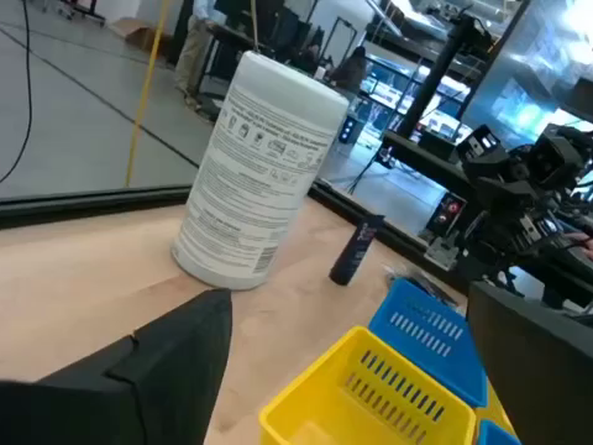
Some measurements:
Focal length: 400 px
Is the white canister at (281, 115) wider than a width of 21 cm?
nope

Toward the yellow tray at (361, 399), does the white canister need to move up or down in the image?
down

